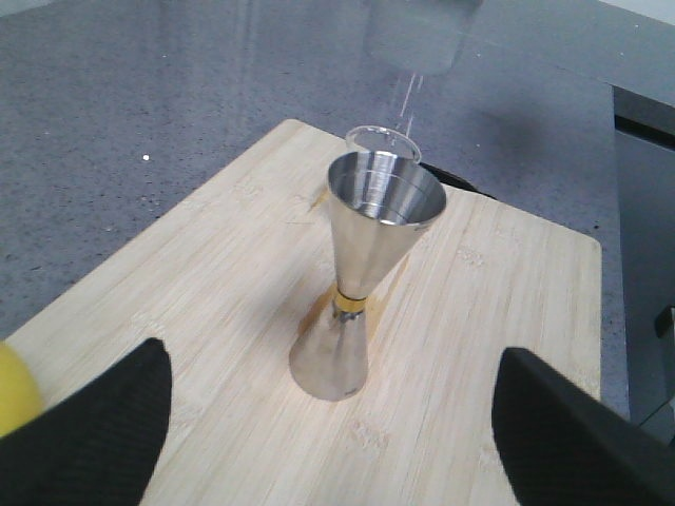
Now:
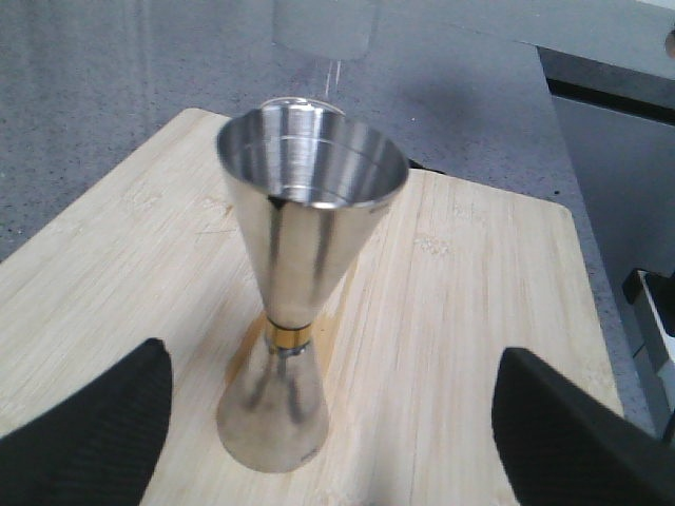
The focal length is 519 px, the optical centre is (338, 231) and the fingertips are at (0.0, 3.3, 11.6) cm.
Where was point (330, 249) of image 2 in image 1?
[386, 251]
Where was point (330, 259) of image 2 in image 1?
[385, 258]
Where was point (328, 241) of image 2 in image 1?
[385, 246]
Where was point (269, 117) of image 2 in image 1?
[361, 157]
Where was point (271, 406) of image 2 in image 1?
[330, 352]
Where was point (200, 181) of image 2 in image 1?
[293, 181]
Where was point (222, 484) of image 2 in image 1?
[288, 400]
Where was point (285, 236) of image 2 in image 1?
[359, 237]
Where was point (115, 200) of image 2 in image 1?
[229, 189]
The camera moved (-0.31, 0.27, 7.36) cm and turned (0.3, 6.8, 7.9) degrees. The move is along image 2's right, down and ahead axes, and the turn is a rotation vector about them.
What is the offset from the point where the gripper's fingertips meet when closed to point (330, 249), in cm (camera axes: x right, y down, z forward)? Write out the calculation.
In image 1: (386, 251)
Lens distortion: small
With the camera's turn undone = (386, 251) rotated by (-0.3, -6.8, -7.9) degrees = (327, 251)
Parallax in x = 327 − 330 = -3 px, too small to triangulate
Depth ≈ 12.2 cm
Right of the camera = (x − centre x) × depth / focal length = (330 − 338) × 12.2 / 519 = -0.2 cm
Down from the camera = (y − centre y) × depth / focal length = (249 − 231) × 12.2 / 519 = 0.4 cm
From the fingertips = (right, down, depth) − fingertips = (-0.2, 0.4, 12.2) − (0.0, 3.3, 11.6) = (-0.2, -2.9, 0.6) cm
Is that point where the fingertips would close? no
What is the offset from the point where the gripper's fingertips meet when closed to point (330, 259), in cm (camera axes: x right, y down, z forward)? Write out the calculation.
In image 1: (385, 258)
Lens distortion: small
With the camera's turn undone = (385, 258) rotated by (-0.3, -6.8, -7.9) degrees = (327, 258)
Parallax in x = 327 − 330 = -3 px, too small to triangulate
Depth ≈ 12.7 cm
Right of the camera = (x − centre x) × depth / focal length = (330 − 338) × 12.7 / 519 = -0.2 cm
Down from the camera = (y − centre y) × depth / focal length = (259 − 231) × 12.7 / 519 = 0.7 cm
From the fingertips = (right, down, depth) − fingertips = (-0.2, 0.7, 12.7) − (0.0, 3.3, 11.6) = (-0.2, -2.6, 1.1) cm
Is that point where the fingertips would close? no
